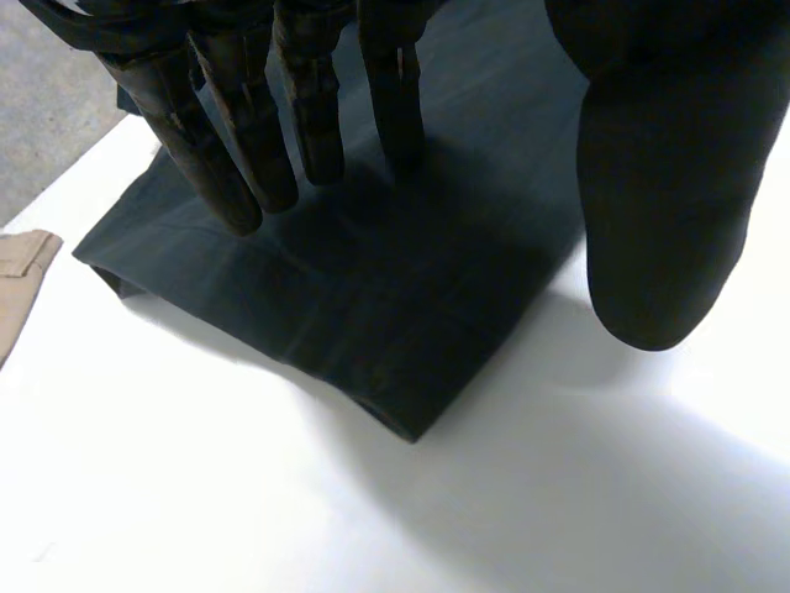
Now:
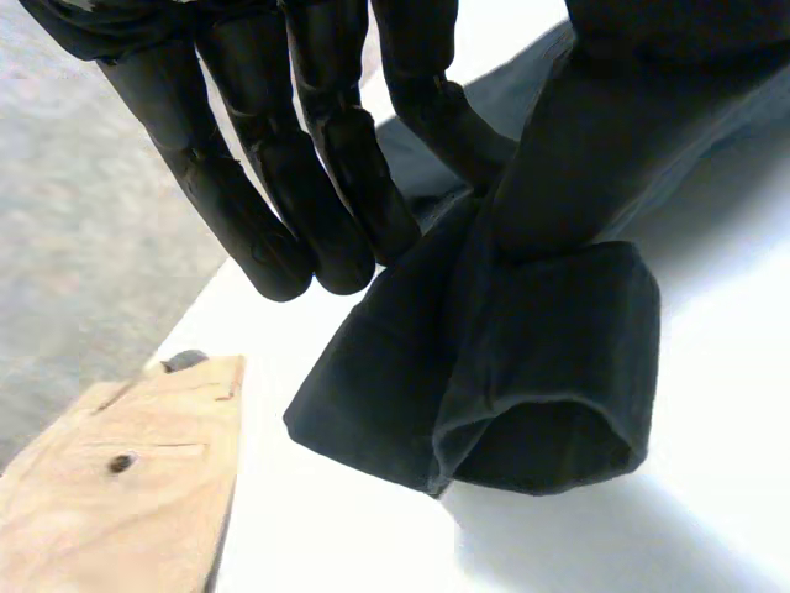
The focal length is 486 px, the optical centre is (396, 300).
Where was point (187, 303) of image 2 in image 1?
[26, 196]
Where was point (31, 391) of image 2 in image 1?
out of view
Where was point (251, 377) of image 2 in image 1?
[58, 260]
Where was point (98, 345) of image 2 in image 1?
out of view
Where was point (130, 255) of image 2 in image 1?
out of view
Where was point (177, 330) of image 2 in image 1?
[8, 224]
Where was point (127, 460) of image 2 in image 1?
out of view
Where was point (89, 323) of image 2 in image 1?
out of view
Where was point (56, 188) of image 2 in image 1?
out of view
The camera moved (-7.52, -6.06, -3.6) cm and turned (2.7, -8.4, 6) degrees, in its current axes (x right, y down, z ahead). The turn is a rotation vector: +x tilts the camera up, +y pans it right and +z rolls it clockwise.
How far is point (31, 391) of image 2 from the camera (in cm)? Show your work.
In image 1: out of view, so can't triangulate
Depth ≈ 60.3 cm
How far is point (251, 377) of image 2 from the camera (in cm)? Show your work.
In image 1: (58, 260)
Lens distortion: small
With the camera's turn undone = (58, 260) rotated by (-2.7, 8.4, -6) degrees = (154, 314)
Parallax in x = 154 - 251 = -97 px
Pixels from centre = 154 - 396 = -242 px
Depth = (focal length * move right - pixels from centre * move ahead) / parallax = (486 * (-7.52) - (-242) * (-3.6)) / (-97) = (-3654.72 - 871.2) / (-97) = -4525.92 / (-97) = 46.7 cm
